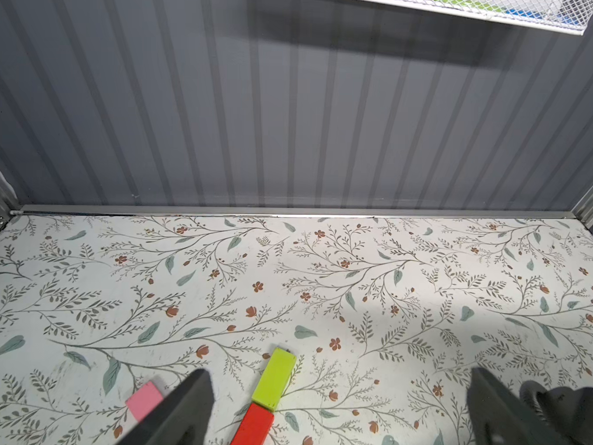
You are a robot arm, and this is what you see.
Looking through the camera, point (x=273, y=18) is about 395 millimeters away.
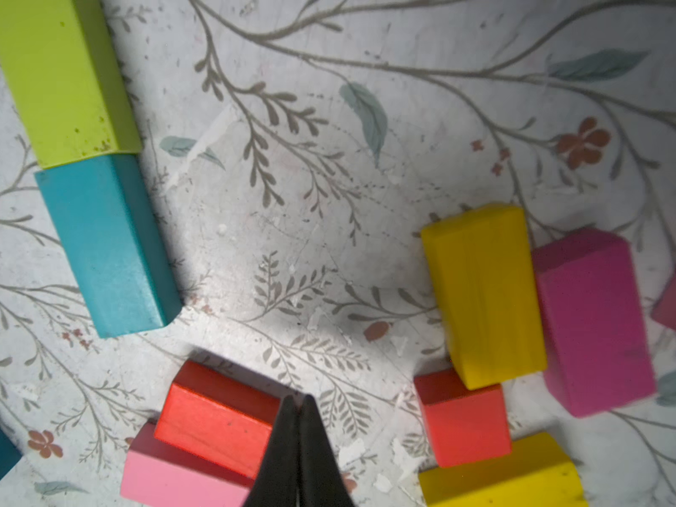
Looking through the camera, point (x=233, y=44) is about 90 millimeters away.
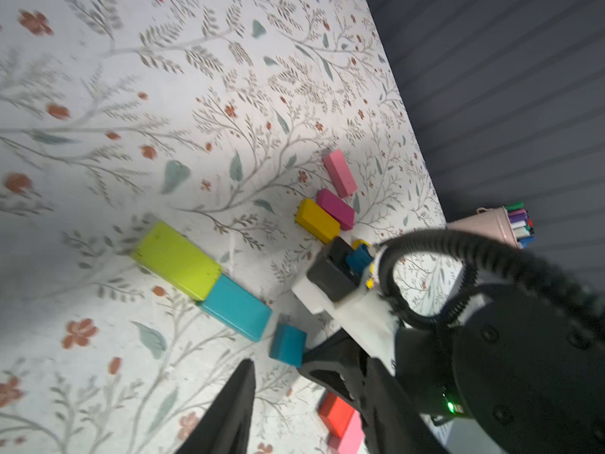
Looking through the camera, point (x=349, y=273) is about 173 millimeters away.
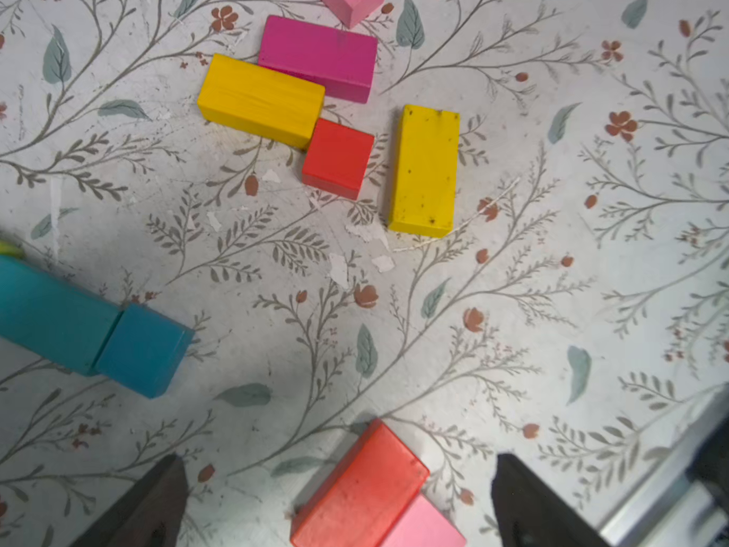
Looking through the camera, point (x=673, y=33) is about 236 millimeters away.
